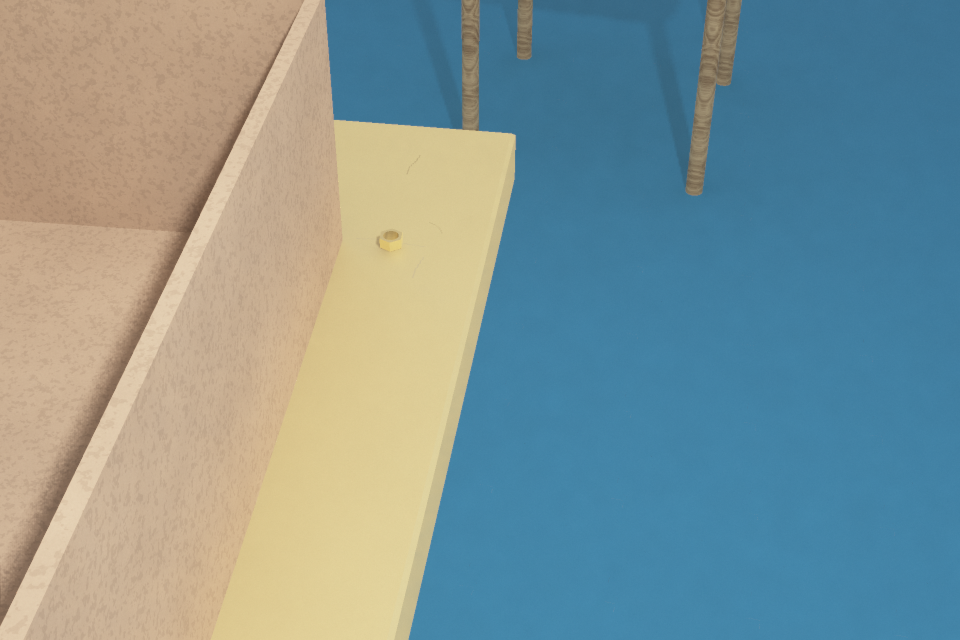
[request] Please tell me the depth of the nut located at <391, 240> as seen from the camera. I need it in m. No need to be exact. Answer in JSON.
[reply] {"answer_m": 0.6}
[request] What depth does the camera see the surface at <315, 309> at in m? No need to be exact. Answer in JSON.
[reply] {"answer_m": 0.6}
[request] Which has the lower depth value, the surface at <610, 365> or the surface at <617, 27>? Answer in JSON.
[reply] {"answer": "surface at <610, 365>"}
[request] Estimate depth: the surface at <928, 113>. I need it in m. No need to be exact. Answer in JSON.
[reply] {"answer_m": 2.4}
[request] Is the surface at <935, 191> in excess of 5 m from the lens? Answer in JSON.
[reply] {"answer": false}
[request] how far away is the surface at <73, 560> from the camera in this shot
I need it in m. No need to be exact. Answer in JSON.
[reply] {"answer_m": 0.3}
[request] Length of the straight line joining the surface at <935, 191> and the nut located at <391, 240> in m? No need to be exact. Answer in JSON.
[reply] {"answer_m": 1.8}
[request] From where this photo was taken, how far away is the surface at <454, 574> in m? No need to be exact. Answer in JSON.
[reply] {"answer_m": 1.6}
